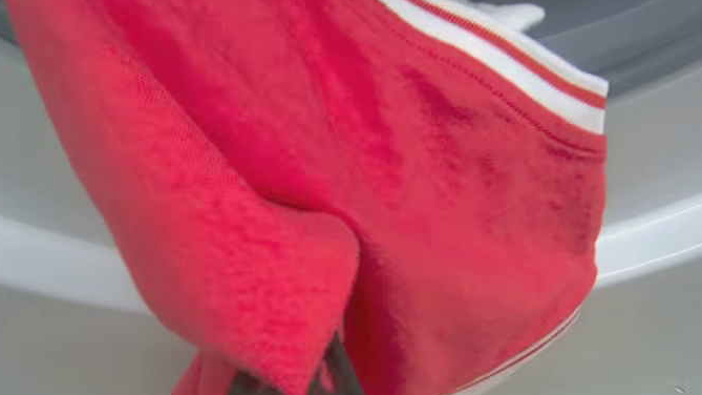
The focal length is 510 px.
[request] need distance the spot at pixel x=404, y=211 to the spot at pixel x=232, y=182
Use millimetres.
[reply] 49 mm
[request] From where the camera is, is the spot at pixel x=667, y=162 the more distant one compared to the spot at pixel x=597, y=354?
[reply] Nope
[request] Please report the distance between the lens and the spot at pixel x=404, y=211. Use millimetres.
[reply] 136 mm
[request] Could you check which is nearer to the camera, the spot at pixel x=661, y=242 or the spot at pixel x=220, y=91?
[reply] The spot at pixel x=220, y=91
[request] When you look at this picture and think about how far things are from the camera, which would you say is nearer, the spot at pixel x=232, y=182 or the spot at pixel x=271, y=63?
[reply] The spot at pixel x=232, y=182
